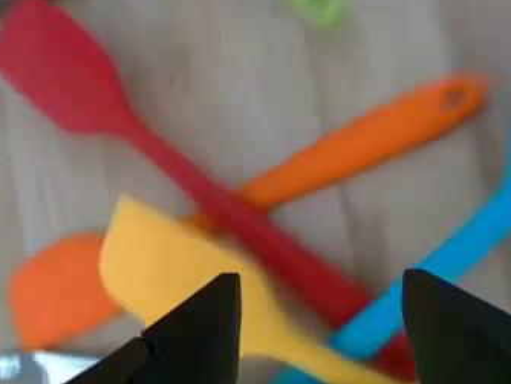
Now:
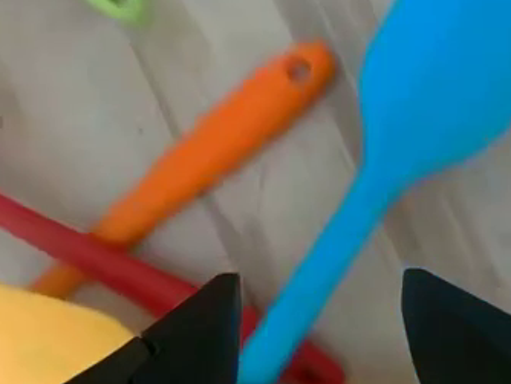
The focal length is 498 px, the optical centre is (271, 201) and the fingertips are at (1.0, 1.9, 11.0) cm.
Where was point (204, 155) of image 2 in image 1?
[349, 151]
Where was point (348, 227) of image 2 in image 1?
[470, 241]
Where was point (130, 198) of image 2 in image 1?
[275, 171]
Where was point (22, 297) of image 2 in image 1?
[180, 230]
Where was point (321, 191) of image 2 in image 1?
[446, 206]
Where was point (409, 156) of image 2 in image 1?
out of view
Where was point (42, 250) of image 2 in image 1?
[190, 196]
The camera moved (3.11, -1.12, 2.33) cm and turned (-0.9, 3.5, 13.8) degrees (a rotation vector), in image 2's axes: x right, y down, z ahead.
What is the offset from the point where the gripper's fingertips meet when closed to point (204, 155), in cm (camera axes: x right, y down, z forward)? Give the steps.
Same point in image 1: (349, 151)
Lens distortion: small
Corrected for the turn = (349, 151) rotated by (0.9, -3.5, -13.8) degrees = (304, 130)
Parallax in x = 304 - 204 = 100 px
Pixels from centre = 304 - 271 = 33 px
Depth = (focal length * move right - pixels from centre * move ahead) / parallax = (498 * 3.11 - 33 * 2.33) / 100 = (1548.78 - 76.89) / 100 = 1471.89 / 100 = 14.7 cm
Right of the camera = (x - centre x) * depth / focal length = (204 - 271) * 14.7 / 498 = -2.0 cm
Down from the camera = (y - centre y) * depth / focal length = (155 - 201) * 14.7 / 498 = -1.4 cm
From the fingertips = (right, down, depth) - fingertips = (-2.0, -1.4, 14.7) - (1.0, 1.9, 11.0) = (-3.0, -3.3, 3.7) cm
Would the fingertips close on that exact spot? no
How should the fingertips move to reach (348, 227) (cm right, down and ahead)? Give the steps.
Same point in image 1: (470, 241)
Lens distortion: small
Corrected for the turn = (470, 241) rotated by (0.9, -3.5, -13.8) degrees = (438, 189)
Parallax in x = 438 - 348 = 90 px
Pixels from centre = 438 - 271 = 167 px
Depth = (focal length * move right - pixels from centre * move ahead) / parallax = (498 * 3.11 - 167 * 2.33) / 90 = (1548.78 - 389.11) / 90 = 1159.67 / 90 = 12.9 cm
Right of the camera = (x - centre x) * depth / focal length = (348 - 271) * 12.9 / 498 = 2.0 cm
Down from the camera = (y - centre y) * depth / focal length = (227 - 201) * 12.9 / 498 = 0.7 cm
From the fingertips = (right, down, depth) - fingertips = (2.0, 0.7, 12.9) - (1.0, 1.9, 11.0) = (1.0, -1.2, 1.9) cm
Would the fingertips close on that exact spot? no
